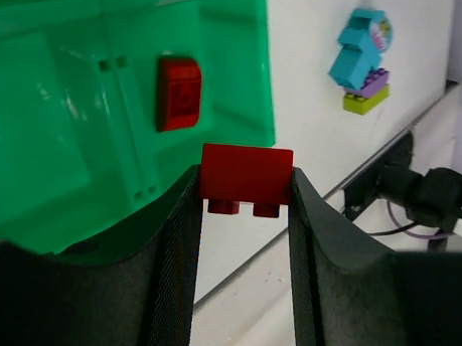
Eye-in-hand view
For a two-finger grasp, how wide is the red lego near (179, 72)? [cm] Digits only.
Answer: 3.6
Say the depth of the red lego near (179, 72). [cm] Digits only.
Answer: 31.4
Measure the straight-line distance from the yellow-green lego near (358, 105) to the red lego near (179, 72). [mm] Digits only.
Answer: 278
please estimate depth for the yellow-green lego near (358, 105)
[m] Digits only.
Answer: 0.514
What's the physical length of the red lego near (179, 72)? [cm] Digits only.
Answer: 5.8
